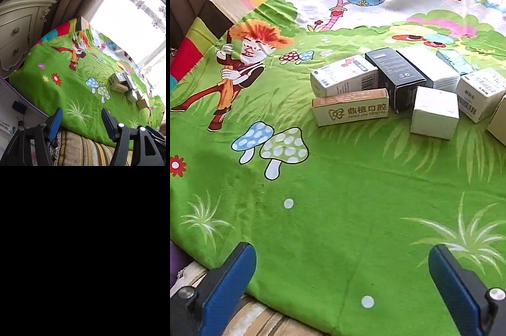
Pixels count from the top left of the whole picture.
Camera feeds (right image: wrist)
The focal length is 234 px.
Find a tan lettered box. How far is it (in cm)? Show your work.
Position in the image: (350, 108)
Endpoints: (313, 112), (388, 102)
Apparent size = √((388 - 313)² + (112 - 102)²) = 76 px
Physical size ≈ 7.9 cm
Distance = focal length · physical size / apparent size = 234 · 7.9 / 76 = 24.3 cm
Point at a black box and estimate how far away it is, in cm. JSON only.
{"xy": [394, 73], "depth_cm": 23.0}
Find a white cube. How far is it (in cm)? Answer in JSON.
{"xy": [434, 112], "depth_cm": 20.1}
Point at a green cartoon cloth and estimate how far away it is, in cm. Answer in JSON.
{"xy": [339, 208], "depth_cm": 20.4}
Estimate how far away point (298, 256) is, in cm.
18.6
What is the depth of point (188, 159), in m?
0.26
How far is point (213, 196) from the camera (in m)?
0.23
